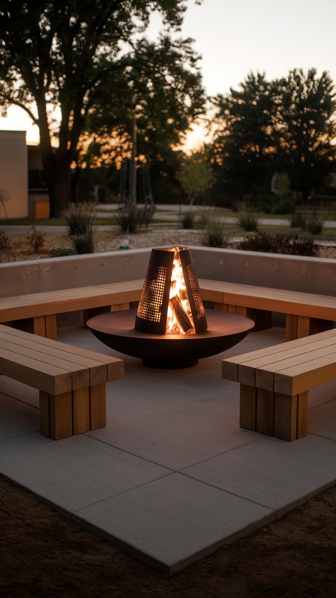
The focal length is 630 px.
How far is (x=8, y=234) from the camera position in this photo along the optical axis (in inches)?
409

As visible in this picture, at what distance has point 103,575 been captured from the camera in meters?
2.19

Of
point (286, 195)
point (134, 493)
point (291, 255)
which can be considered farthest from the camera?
point (286, 195)

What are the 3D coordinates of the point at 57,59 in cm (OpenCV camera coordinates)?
(-273, -592, 1550)

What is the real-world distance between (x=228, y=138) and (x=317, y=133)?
38.8 ft

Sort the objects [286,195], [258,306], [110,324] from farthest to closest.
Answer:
[286,195] > [258,306] > [110,324]

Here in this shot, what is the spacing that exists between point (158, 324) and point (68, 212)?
5.64 m

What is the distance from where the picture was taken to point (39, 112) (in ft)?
54.7

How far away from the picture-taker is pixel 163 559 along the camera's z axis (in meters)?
2.22

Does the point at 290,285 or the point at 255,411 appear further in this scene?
the point at 290,285

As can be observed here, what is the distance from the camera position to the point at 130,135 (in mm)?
32531

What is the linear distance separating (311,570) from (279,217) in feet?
42.5

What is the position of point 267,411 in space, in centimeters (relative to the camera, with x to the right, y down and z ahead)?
(55, 62, 348)

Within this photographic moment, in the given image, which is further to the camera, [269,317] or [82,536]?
[269,317]

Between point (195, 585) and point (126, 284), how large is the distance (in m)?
4.44

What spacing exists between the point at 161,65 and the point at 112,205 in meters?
11.7

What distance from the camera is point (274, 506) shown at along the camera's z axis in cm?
263

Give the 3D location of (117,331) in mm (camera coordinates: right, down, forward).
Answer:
(-368, 235, 4590)

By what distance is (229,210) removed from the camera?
1741 cm

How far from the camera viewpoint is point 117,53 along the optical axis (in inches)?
685

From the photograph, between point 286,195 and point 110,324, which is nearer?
point 110,324

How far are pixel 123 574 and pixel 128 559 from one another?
9 centimetres

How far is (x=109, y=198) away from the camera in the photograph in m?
32.8
